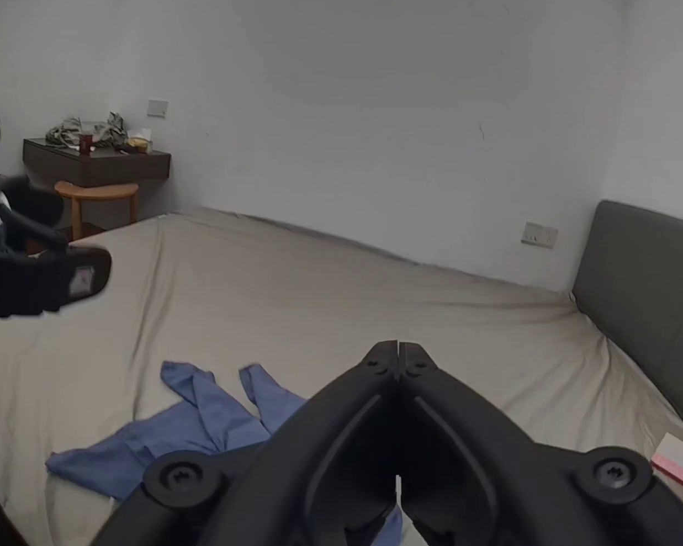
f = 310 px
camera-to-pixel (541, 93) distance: 1.04 meters
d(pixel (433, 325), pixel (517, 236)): 0.74 meters
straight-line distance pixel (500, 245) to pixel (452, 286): 0.37 meters
